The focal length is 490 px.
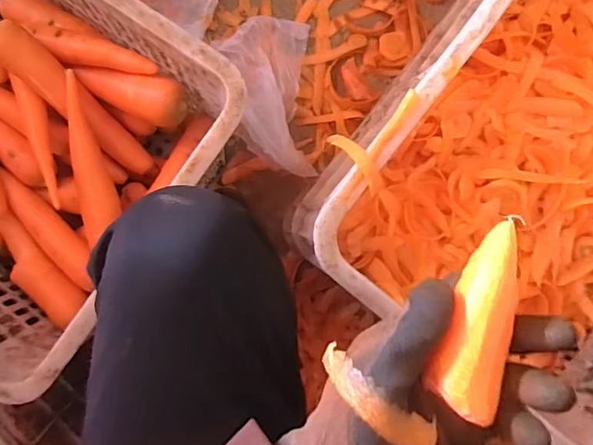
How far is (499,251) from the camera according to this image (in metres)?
0.310

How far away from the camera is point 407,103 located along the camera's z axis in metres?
0.431

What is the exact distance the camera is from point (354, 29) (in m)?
0.699

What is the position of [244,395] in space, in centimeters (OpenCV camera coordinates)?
(-3.4, 9.8, 30.2)

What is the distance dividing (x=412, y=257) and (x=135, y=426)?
348mm

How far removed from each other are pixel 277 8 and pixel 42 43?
13.49 inches

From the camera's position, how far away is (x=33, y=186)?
530mm

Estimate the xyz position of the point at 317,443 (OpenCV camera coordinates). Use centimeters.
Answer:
(0.6, 11.5, 29.1)

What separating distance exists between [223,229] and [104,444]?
0.154 metres

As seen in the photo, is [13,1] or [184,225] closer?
[184,225]

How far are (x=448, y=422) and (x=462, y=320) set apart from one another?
58 millimetres

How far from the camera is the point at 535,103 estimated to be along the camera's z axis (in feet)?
1.875

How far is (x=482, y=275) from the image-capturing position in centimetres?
30.9

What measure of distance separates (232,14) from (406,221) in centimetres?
37.3

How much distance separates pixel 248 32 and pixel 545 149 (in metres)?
0.373

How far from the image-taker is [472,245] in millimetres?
594

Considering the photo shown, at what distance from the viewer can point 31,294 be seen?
530mm

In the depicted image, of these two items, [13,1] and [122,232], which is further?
[13,1]

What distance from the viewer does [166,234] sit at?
288 mm

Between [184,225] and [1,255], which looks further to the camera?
[1,255]

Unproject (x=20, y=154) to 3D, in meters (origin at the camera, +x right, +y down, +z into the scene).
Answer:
(-0.324, -0.078, 0.514)
